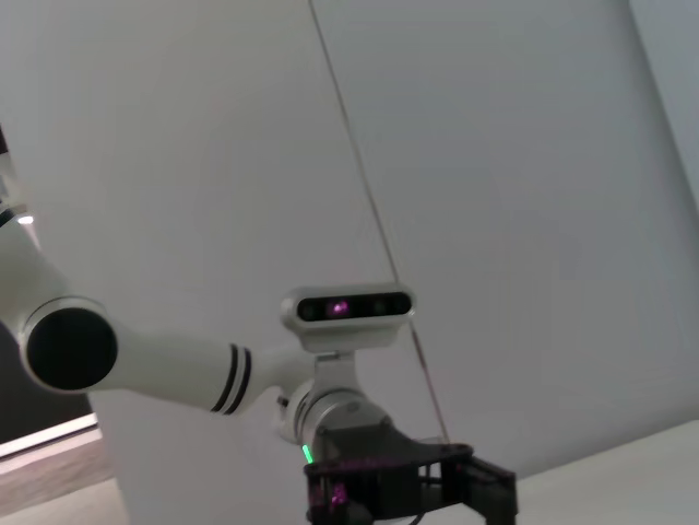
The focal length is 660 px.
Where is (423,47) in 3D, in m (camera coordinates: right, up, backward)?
(0.082, 0.267, -0.819)

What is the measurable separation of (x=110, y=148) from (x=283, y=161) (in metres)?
0.21

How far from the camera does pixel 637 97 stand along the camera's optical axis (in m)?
0.83

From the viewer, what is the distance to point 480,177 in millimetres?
830

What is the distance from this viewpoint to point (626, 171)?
83.4 cm

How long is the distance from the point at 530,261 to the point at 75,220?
22.13 inches

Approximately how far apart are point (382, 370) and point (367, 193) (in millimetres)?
222

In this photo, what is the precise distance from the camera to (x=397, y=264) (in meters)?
0.83

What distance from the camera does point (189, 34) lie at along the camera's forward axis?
31.23 inches

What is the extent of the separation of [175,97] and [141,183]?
0.11 metres

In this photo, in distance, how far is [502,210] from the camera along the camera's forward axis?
2.733 ft

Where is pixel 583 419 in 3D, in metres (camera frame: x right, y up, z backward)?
(0.284, -0.194, -0.834)

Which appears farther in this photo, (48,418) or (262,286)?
(48,418)

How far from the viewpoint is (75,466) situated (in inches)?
120.81

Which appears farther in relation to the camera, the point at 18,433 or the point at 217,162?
the point at 18,433

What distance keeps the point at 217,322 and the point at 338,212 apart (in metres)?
0.20

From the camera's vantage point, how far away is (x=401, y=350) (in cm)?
83.1

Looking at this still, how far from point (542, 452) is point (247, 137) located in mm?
532

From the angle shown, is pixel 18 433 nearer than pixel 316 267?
No

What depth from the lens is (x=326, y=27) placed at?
0.81 meters

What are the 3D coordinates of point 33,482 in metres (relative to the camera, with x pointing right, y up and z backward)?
(-1.441, -0.974, -2.974)
